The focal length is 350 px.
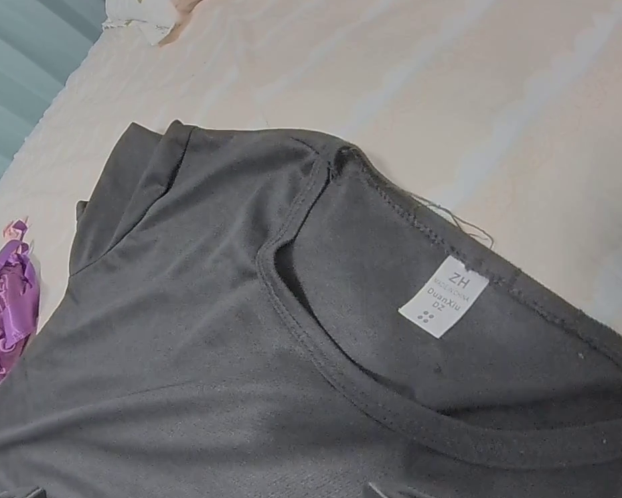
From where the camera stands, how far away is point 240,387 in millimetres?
161

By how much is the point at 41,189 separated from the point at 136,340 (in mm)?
508

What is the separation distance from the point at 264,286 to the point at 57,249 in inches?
12.97

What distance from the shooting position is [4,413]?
24.0 cm

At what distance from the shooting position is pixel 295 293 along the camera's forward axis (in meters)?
0.171

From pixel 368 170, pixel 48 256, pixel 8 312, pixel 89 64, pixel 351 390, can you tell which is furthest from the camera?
pixel 89 64

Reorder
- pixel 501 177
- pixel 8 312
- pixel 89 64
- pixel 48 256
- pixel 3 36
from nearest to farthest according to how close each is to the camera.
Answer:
pixel 501 177, pixel 8 312, pixel 48 256, pixel 89 64, pixel 3 36

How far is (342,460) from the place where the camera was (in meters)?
0.123

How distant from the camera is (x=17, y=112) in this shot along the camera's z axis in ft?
3.619

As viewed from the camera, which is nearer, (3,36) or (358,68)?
(358,68)

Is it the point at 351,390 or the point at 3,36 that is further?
the point at 3,36

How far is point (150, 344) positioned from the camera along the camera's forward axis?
0.660ft

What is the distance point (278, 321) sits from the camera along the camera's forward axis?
0.168m

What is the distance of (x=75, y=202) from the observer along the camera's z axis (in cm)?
38.2

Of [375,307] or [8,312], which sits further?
[8,312]

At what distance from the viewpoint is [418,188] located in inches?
6.83

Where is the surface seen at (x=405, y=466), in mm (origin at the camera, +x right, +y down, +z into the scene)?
(38, 74, 112)

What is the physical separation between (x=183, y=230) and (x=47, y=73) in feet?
4.841

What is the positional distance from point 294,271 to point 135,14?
2.107 feet

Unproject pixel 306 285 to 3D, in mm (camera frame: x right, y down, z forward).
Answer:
(-2, 17, 170)

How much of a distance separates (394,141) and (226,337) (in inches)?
5.44

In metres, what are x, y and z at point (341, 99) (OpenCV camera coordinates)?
(0.023, -0.096, 0.229)

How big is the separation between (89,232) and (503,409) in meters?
0.341
